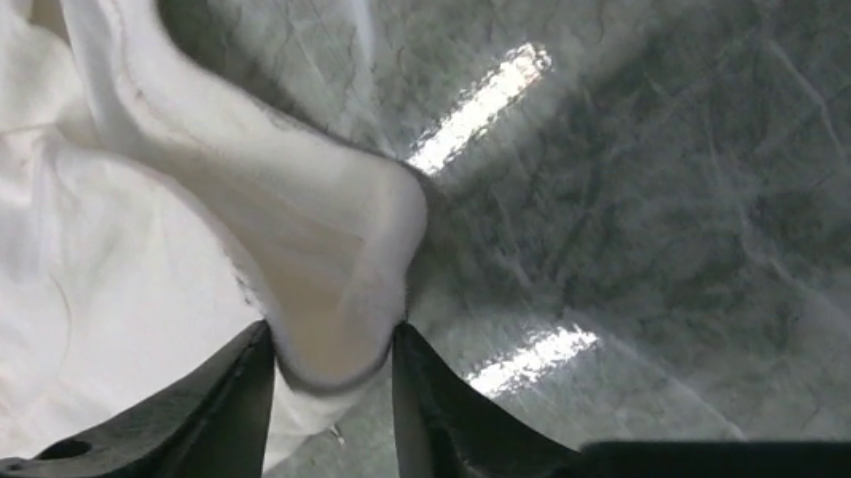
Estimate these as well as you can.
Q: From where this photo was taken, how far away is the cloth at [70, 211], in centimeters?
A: 21.2
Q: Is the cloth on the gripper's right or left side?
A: left
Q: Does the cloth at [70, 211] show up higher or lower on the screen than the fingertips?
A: higher
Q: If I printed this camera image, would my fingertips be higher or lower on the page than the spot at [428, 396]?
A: higher
